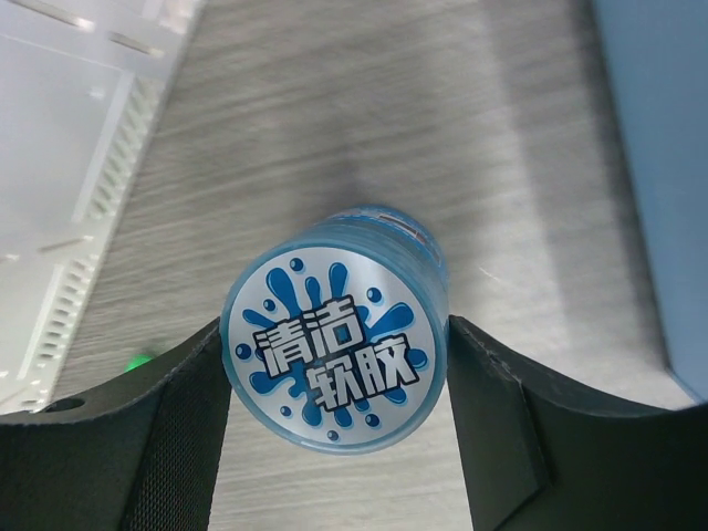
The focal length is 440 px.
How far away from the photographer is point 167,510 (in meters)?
0.087

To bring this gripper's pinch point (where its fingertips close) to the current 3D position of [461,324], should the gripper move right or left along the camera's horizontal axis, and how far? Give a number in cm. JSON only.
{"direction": "right", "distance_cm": 3.6}

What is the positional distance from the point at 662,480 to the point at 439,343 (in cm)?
6.0

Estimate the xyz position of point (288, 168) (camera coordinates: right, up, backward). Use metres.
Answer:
(-0.027, 0.041, -0.179)

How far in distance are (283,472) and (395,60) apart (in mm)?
196

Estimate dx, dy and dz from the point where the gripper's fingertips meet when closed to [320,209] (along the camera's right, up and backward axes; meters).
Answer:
(-0.011, 0.042, -0.032)

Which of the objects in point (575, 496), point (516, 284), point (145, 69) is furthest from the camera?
point (516, 284)

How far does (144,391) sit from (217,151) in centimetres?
12.3

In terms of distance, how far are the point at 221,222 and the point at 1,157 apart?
8.0 cm

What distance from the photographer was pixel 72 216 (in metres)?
0.164

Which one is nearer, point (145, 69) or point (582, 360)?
point (145, 69)

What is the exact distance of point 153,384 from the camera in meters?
0.085

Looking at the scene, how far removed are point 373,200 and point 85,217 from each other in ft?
0.377

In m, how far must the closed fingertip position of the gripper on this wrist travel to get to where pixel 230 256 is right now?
0.071

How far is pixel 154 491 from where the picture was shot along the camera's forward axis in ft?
0.264

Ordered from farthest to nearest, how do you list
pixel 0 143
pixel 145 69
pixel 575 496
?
1. pixel 145 69
2. pixel 0 143
3. pixel 575 496

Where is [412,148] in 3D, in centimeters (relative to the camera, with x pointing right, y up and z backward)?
(2.2, 4.7, -17.1)

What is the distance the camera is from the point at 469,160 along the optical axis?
169 millimetres

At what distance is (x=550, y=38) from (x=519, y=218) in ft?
0.215

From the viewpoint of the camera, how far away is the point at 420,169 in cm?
17.2

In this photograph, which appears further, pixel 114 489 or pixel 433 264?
pixel 433 264

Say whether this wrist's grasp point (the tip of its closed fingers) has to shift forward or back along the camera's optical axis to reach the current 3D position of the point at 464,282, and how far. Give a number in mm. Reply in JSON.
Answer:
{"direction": "forward", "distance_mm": 32}

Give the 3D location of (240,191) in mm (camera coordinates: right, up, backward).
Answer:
(-48, 32, -184)

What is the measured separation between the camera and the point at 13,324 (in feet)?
0.542

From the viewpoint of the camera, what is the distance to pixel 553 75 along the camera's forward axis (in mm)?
158

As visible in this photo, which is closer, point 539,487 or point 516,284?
point 539,487

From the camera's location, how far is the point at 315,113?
172 millimetres
